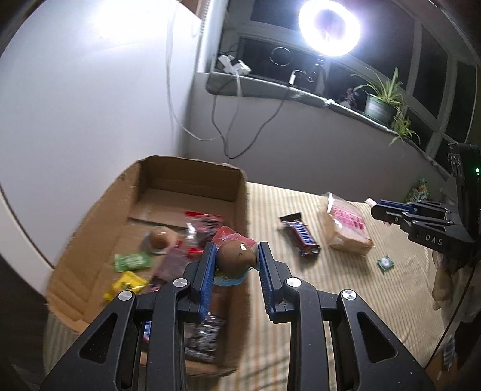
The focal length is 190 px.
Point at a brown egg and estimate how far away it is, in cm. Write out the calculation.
Pixel: (234, 258)
Endpoints: (219, 269), (249, 247)
Span in the image = √((249 − 219)² + (269 − 247)²) = 37 px
Real span ≈ 2.3 cm
Depth = focal length × real span ÷ span in the image = 190 × 2.3 ÷ 37 = 11.8 cm
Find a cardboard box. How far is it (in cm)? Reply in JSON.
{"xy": [154, 192], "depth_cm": 28.7}
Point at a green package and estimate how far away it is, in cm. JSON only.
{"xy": [132, 261], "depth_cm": 18.3}
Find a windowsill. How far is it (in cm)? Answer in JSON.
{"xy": [219, 83], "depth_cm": 51.8}
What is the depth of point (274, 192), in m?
0.35
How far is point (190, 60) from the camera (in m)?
0.44
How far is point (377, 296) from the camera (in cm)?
19.5
